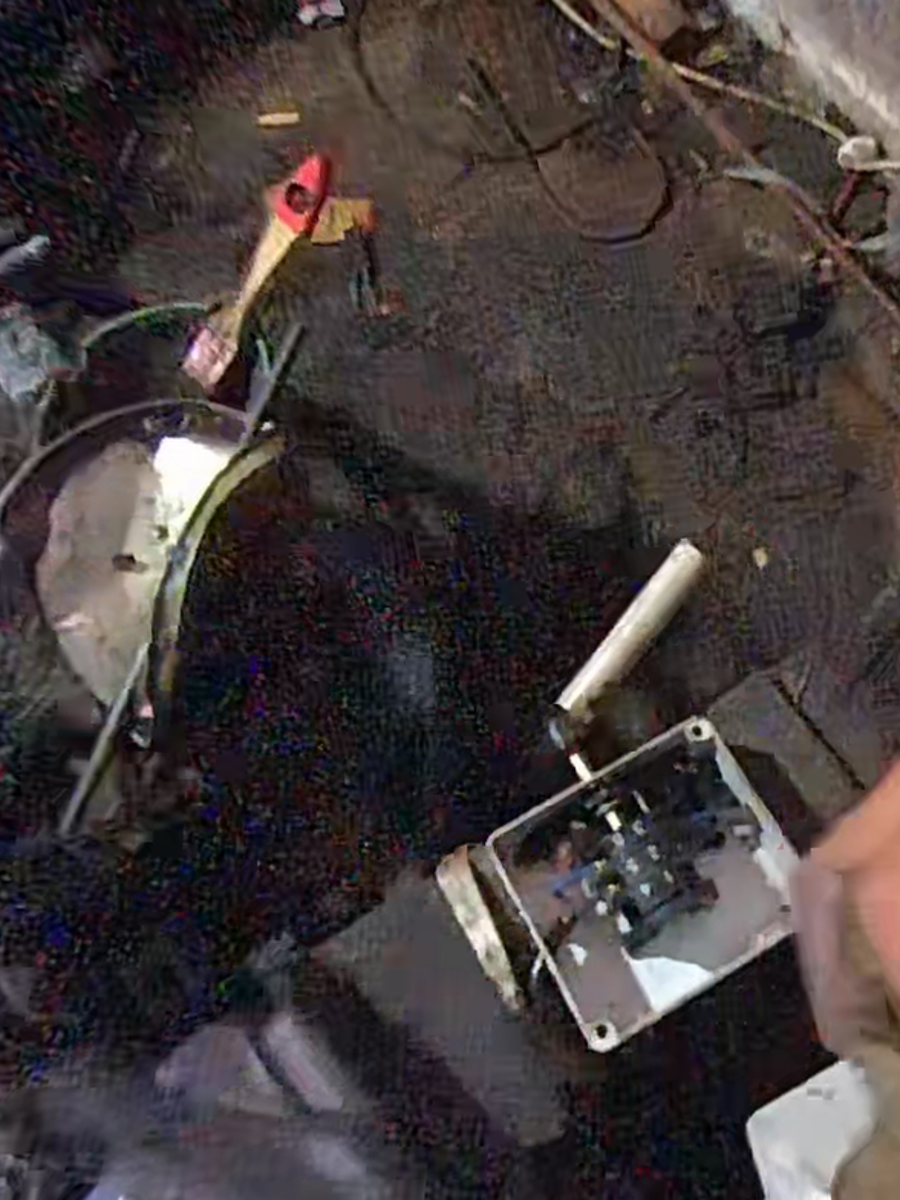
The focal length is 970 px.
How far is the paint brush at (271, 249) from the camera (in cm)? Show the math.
Edges: (320, 154), (199, 387)
Actual size across the line of sight: about 13.0 cm
Apparent size = sqrt((320 - 199)^2 + (387 - 154)^2) = 263 px
Depth = focal length * actual size / apparent size = 970 * 13.0 / 263 = 47.9 cm
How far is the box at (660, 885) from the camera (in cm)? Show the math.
Edges: (534, 965), (773, 814)
Actual size across the line of sight: about 14.0 cm
Apparent size = sqrt((773 - 534)^2 + (965 - 814)^2) = 283 px
Depth = focal length * actual size / apparent size = 970 * 14.0 / 283 = 48.0 cm
